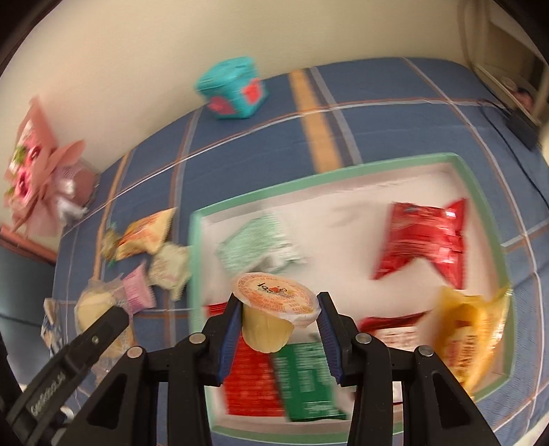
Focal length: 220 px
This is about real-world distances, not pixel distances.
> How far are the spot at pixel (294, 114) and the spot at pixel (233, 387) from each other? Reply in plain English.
The distance is about 33.3cm.
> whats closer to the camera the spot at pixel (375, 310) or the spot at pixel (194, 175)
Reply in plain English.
The spot at pixel (375, 310) sits closer.
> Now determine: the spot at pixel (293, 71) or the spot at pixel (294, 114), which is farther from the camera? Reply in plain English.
I think the spot at pixel (293, 71).
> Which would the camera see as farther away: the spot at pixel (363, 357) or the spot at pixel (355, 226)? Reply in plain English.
My answer is the spot at pixel (355, 226).
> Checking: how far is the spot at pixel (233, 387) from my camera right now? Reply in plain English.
I'd estimate 15.5cm.
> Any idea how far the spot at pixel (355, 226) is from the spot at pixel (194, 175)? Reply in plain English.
About 22.5cm apart.
